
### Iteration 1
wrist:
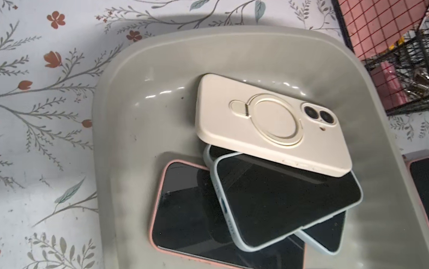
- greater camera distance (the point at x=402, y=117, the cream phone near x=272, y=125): point at x=402, y=117
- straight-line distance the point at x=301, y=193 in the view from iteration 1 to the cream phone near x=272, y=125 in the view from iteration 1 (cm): 6.2

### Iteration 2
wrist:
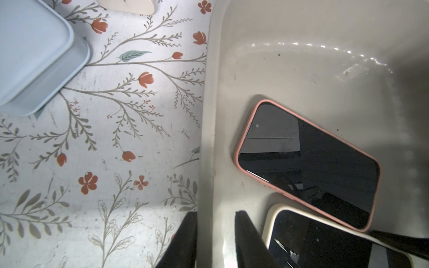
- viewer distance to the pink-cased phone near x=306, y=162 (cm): 14.2

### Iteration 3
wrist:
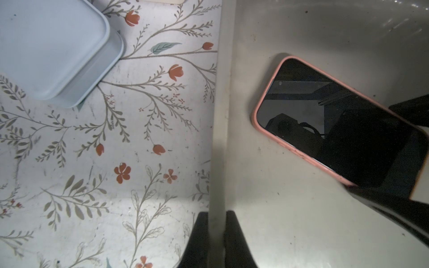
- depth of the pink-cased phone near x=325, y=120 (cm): 13.3
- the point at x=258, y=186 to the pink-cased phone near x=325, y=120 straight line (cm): 8.0
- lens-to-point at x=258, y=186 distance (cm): 13.6
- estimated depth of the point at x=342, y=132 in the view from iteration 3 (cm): 13.1
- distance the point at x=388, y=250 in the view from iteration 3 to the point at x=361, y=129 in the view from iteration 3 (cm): 9.4
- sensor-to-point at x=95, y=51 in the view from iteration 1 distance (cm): 23.2
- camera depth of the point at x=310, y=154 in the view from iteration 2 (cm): 14.3
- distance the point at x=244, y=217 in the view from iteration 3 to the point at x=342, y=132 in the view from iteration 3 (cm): 11.1
